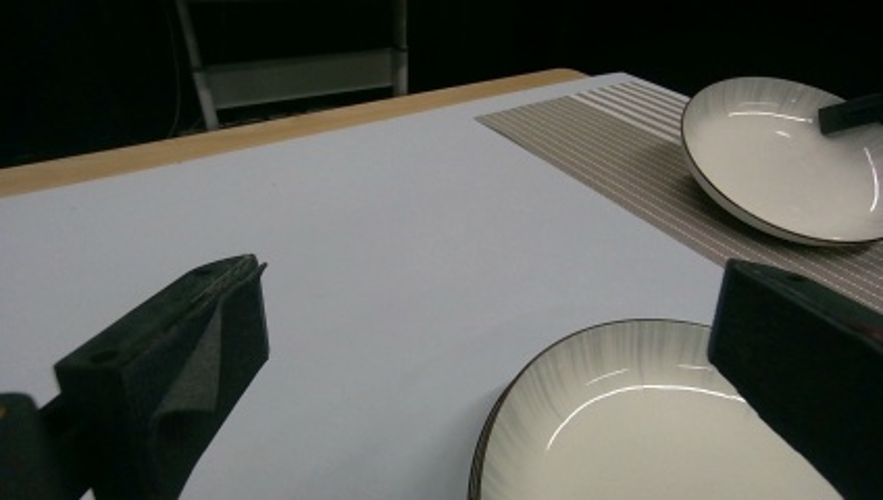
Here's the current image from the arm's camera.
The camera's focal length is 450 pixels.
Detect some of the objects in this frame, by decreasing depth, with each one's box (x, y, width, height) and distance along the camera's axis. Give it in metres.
metal chair: [175, 0, 233, 129]; 1.601 m
striped woven placemat: [477, 79, 406, 233]; 0.465 m
white ceramic plate: [681, 77, 202, 169]; 0.399 m
white ceramic plate: [471, 319, 368, 181]; 0.207 m

